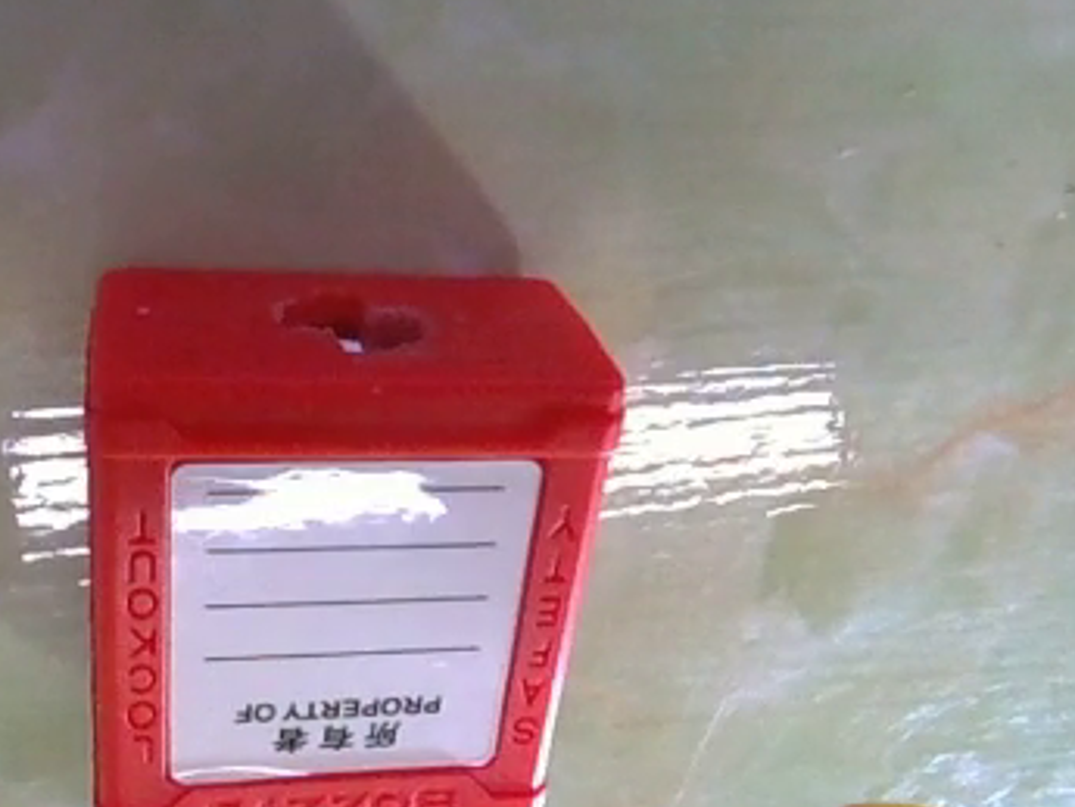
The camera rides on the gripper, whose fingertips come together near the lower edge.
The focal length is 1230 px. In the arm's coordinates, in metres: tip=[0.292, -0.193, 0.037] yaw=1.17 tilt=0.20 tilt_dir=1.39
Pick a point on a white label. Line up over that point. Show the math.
White label: pixel (353, 609)
Going straight down, the gripper lands at: (381, 747)
Gap right in the picture ≈ -0.003 m
Gap up in the picture ≈ 0.014 m
Picture right, in the arm's axes = (cos(yaw), sin(yaw)) = (cos(1.17), sin(1.17)) = (0.390, 0.921)
Picture up, in the arm's axes = (-sin(yaw), cos(yaw)) = (-0.921, 0.390)
Move = gap right * picture right + gap up * picture up = -0.003 * (0.390, 0.921) + 0.014 * (-0.921, 0.390) = (-0.014, 0.003) m
New position = tip + move = (0.292, -0.193) + (-0.014, 0.003) = (0.278, -0.190) m
Distance to move = sqrt((-0.014)^2 + 0.003^2) = 0.014 m
Lined up before the move (within 0.02 m)? 0.014 < 0.02, so yes
